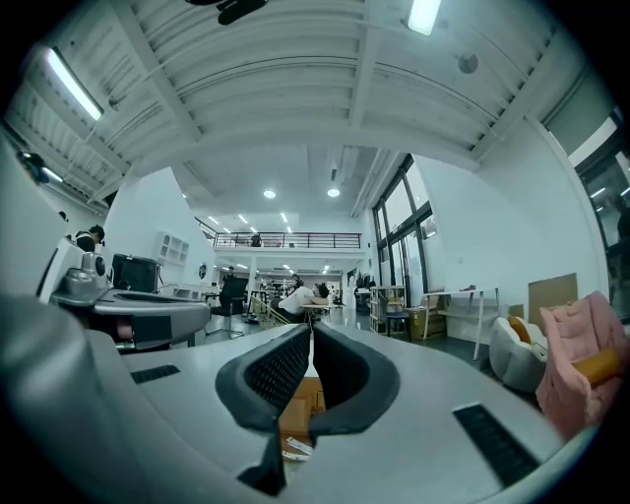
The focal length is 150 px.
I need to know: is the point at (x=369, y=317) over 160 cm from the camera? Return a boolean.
true
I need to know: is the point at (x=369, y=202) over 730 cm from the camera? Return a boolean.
false
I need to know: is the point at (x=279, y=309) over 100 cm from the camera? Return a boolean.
true
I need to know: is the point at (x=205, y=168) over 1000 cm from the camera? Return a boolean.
false
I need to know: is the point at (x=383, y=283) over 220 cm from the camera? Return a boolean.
true
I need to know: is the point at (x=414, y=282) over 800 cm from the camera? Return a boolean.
false
